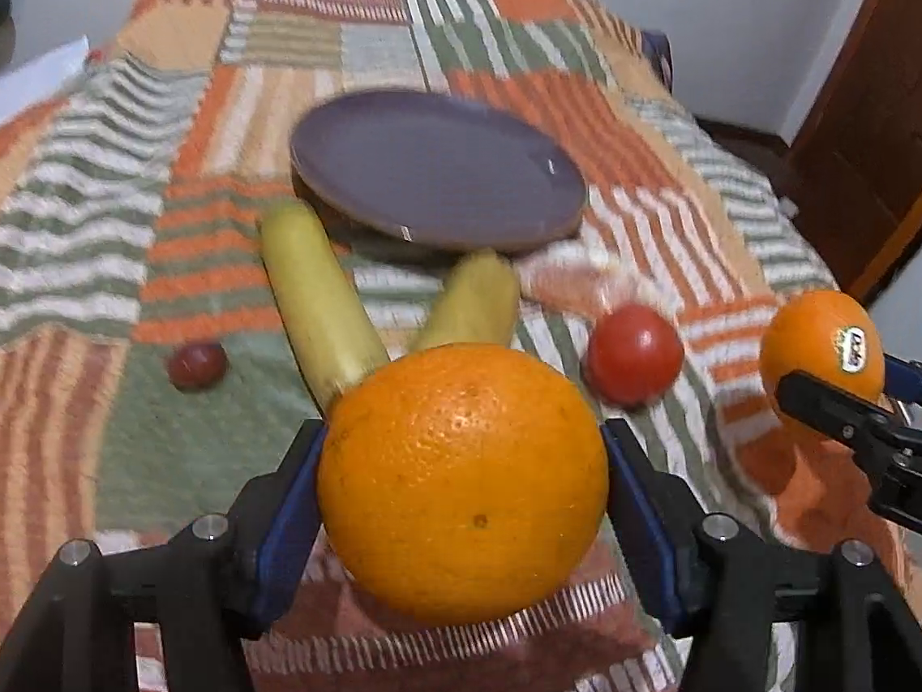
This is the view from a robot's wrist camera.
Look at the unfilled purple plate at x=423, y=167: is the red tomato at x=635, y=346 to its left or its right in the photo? right
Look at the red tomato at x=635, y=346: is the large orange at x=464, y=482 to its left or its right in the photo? left
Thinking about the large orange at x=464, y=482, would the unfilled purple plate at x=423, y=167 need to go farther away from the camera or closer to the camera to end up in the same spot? closer
